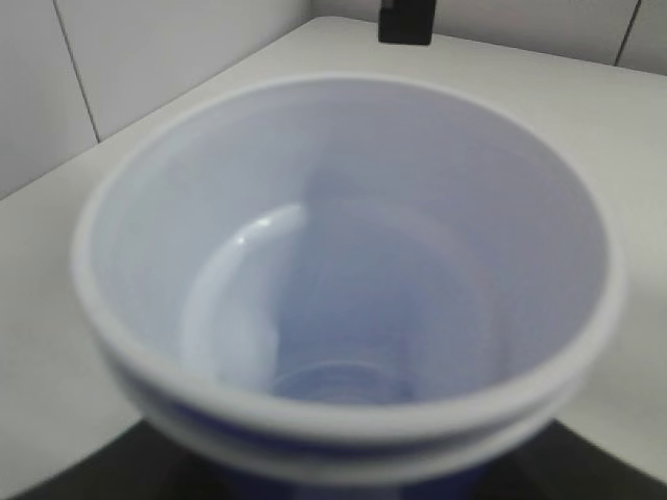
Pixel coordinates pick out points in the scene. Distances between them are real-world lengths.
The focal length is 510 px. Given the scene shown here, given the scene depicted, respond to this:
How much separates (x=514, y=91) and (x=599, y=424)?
0.364m

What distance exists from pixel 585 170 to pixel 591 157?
0.023 metres

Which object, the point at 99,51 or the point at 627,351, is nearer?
the point at 627,351

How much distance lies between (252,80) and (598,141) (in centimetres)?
32.4

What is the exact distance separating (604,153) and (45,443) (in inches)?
16.98

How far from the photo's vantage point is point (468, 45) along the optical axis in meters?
0.610

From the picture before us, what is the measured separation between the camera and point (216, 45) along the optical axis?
0.509 meters

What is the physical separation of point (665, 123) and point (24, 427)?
53.6 cm

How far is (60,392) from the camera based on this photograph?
0.794 feet

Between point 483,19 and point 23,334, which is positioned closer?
point 23,334

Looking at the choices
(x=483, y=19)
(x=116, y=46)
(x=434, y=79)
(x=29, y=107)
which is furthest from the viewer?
(x=483, y=19)

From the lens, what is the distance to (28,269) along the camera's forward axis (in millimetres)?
302

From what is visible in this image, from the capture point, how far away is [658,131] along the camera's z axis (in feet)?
1.506

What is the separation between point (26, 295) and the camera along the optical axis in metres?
0.287

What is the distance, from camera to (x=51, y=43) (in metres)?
0.350

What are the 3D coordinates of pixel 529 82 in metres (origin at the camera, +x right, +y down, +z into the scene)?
(0.202, -0.155, 0.532)

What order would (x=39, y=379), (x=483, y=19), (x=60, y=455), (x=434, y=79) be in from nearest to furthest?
(x=60, y=455) < (x=39, y=379) < (x=434, y=79) < (x=483, y=19)

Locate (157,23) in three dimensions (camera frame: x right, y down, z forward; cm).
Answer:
(-14.7, -17.5, 43.2)

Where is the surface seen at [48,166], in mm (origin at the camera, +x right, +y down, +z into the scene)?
(-208, -49, 378)

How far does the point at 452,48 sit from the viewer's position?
1.967 feet

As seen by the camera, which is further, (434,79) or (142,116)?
(434,79)

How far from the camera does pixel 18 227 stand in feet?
1.083

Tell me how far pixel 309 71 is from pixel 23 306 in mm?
359
